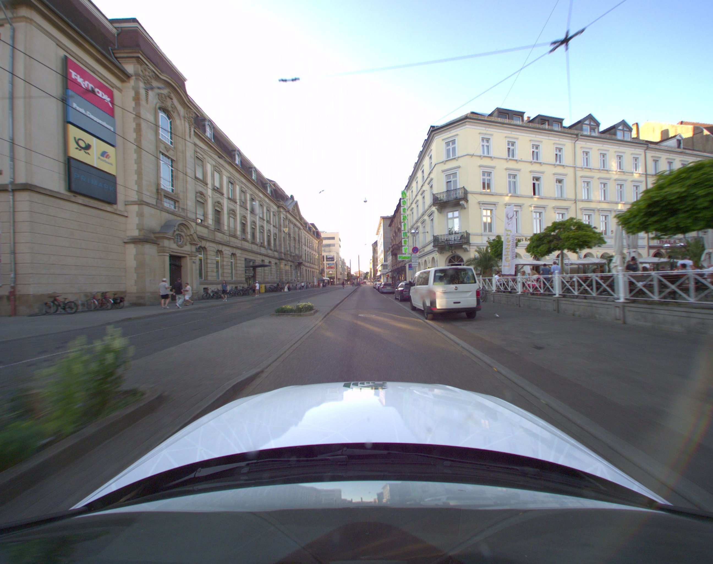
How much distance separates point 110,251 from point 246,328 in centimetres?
1772

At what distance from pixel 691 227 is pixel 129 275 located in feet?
92.5

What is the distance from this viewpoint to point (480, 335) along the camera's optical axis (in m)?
6.87

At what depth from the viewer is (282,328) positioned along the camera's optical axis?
847 cm

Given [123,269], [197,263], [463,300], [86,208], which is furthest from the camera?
[197,263]

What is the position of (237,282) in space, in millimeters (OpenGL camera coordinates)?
(-16246, -294, -34856)

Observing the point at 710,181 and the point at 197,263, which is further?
the point at 197,263

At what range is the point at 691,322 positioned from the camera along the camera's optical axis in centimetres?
590

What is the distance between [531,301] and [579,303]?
2.58m

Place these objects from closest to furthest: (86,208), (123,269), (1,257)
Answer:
(1,257) → (86,208) → (123,269)

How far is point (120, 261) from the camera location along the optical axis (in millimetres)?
19466

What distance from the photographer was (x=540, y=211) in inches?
1028

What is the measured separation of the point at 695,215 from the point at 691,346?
3157mm

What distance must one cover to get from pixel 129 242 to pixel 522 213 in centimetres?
3309

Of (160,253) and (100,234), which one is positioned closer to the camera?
(100,234)

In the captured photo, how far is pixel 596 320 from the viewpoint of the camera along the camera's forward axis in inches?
309

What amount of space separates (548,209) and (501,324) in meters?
24.2

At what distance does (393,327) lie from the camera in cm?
859

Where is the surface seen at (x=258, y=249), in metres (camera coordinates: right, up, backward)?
(-16.58, 4.84, -42.91)

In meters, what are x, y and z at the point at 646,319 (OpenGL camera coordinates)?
(7.32, -0.99, -6.85)

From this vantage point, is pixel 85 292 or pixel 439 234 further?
pixel 439 234

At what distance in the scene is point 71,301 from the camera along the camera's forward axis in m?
14.6

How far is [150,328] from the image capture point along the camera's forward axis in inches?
351
